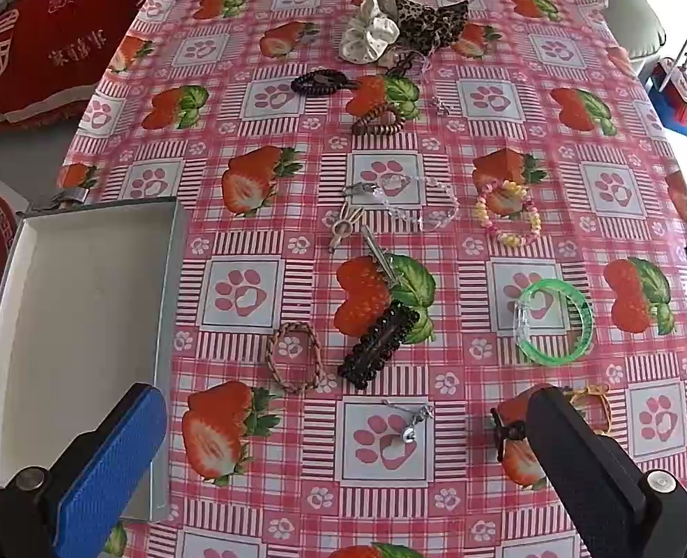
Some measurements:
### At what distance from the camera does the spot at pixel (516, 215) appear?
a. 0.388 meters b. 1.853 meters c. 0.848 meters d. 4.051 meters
a. 0.388 meters

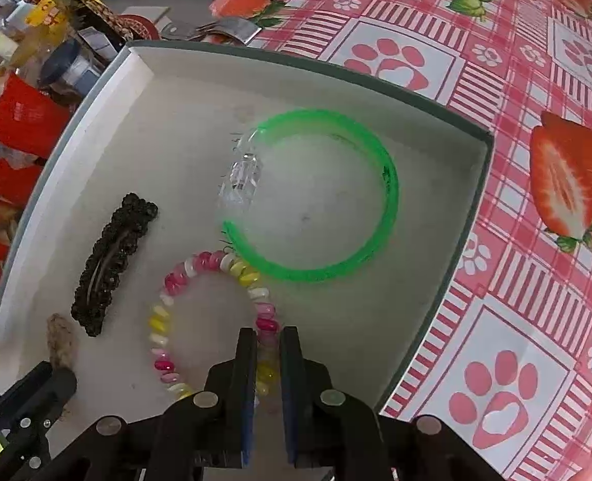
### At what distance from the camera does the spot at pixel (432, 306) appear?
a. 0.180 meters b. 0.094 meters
b. 0.094 meters

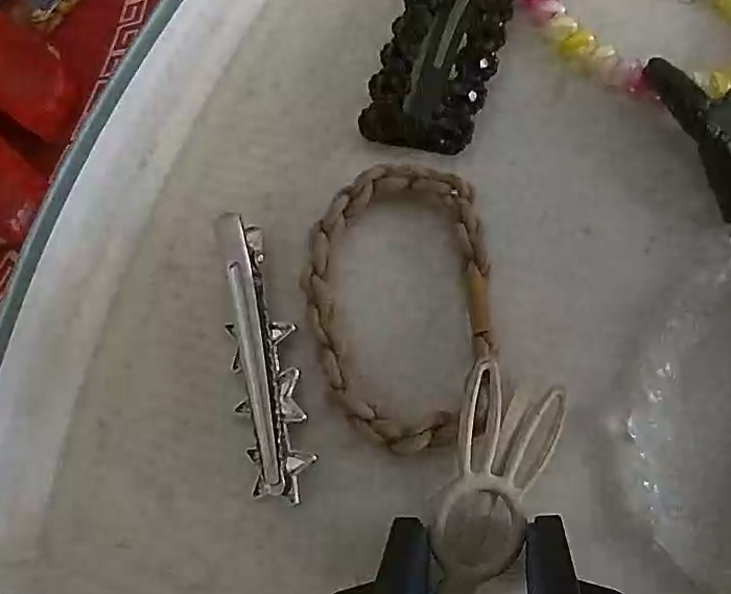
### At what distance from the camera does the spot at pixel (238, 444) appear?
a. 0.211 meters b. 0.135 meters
b. 0.135 meters

